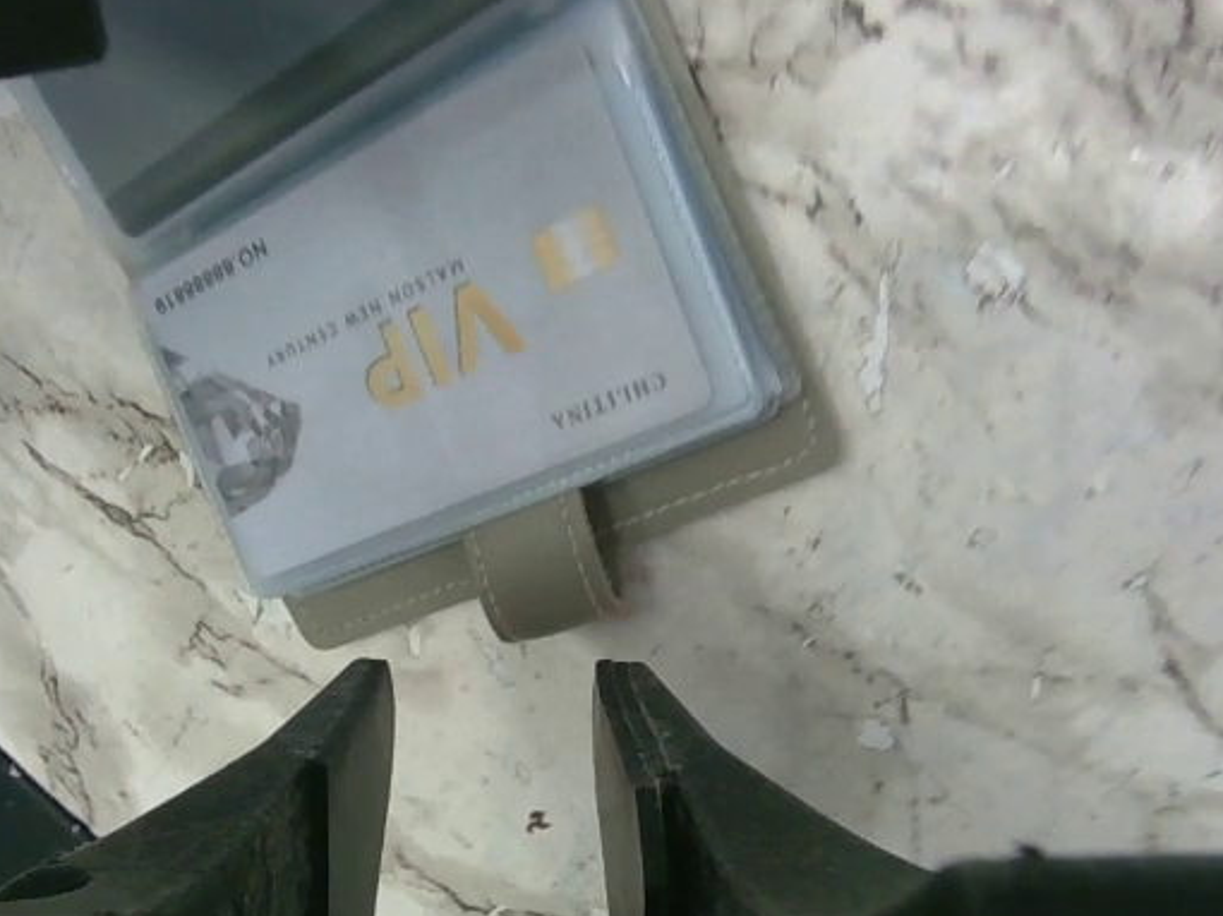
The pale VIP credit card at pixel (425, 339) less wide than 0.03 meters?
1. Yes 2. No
2
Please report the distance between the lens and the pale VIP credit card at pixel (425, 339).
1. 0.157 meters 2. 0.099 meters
1
